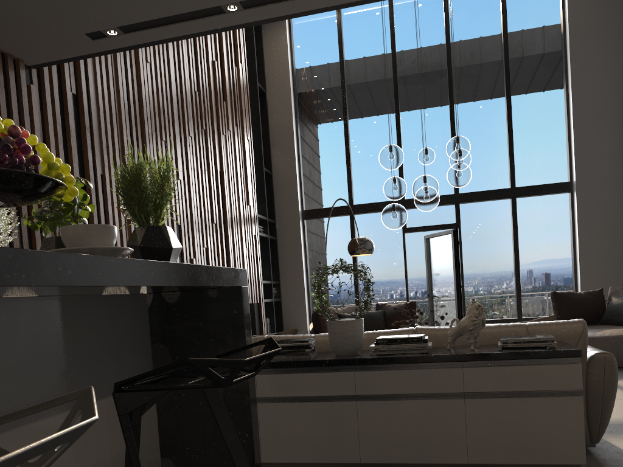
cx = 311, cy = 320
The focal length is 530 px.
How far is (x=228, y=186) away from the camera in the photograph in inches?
260

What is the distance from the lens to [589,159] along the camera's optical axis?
7.90 m

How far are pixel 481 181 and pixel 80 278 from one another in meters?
8.58

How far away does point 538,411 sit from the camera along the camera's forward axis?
2.73 m

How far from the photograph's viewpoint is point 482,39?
27.5 ft

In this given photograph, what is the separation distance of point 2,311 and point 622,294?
7.52m

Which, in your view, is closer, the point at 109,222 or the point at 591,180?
the point at 109,222

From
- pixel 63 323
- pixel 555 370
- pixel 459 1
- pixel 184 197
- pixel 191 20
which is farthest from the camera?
pixel 459 1

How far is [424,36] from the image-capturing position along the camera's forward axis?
859cm

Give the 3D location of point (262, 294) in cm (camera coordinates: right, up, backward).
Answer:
(-70, 38, -764)

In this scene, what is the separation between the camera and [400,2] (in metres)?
8.64

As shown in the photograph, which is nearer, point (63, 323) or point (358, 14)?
point (63, 323)

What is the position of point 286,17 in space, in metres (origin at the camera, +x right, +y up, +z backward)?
(-0.14, 1.72, -3.03)

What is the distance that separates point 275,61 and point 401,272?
4109 millimetres

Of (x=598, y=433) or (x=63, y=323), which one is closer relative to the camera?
(x=63, y=323)

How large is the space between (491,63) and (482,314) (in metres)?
7.03

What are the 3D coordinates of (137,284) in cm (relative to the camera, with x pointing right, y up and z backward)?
(-32, 7, -97)

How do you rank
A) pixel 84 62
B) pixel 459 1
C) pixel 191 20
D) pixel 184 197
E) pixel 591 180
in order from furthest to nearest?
pixel 459 1
pixel 591 180
pixel 184 197
pixel 84 62
pixel 191 20

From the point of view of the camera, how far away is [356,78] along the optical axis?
29.1ft

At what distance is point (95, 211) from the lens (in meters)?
3.93

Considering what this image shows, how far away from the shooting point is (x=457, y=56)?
8495 millimetres

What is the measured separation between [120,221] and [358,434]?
104 inches

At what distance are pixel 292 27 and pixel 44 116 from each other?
22.3 feet
